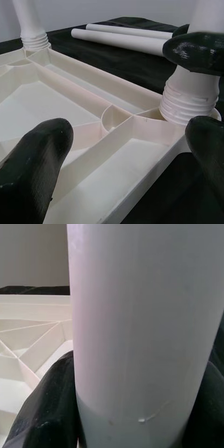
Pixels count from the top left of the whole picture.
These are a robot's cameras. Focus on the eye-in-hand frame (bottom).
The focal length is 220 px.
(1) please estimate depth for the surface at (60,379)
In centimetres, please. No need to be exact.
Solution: 6 centimeters
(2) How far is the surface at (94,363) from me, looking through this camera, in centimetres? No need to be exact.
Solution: 5 centimeters
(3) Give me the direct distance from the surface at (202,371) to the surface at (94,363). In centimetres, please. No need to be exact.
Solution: 3 centimeters
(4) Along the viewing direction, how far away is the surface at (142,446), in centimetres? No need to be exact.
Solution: 6 centimeters
